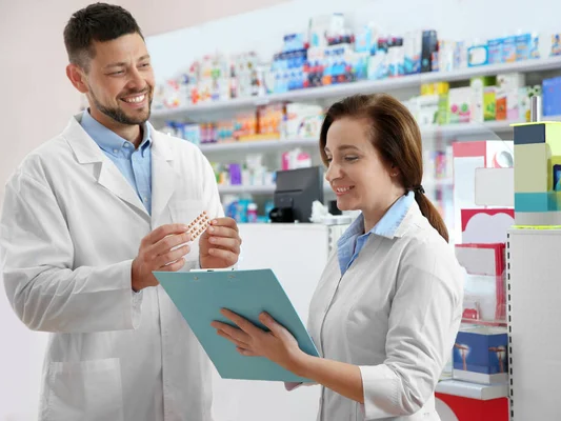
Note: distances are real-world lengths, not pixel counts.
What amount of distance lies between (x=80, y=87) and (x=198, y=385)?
35.7 inches

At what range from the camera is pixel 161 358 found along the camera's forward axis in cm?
207

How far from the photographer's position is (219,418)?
11.4ft

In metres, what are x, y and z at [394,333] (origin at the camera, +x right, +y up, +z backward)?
(0.22, -0.24, -1.48)

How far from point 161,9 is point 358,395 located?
267 inches

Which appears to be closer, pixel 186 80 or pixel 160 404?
pixel 160 404

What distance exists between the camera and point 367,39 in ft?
20.8

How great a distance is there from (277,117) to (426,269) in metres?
5.71

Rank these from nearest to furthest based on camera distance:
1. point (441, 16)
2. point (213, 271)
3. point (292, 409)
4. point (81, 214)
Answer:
point (213, 271) → point (81, 214) → point (292, 409) → point (441, 16)

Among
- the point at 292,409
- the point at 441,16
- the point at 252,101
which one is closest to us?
the point at 292,409

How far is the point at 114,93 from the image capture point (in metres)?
2.08

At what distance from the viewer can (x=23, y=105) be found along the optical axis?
8508 millimetres

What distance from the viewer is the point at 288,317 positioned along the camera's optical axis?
1485mm

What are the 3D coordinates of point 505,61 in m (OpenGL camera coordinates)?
(1.61, 1.07, -5.43)

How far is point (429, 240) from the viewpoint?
157 cm

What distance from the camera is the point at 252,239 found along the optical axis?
3.41m

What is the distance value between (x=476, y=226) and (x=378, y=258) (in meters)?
1.12

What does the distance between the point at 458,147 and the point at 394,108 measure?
1.34m

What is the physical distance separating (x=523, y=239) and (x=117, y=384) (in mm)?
1184

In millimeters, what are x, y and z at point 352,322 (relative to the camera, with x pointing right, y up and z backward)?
(148, -232, -1574)

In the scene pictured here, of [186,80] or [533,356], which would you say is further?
[186,80]

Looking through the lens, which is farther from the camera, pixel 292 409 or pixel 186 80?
pixel 186 80

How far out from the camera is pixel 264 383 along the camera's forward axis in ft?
10.8
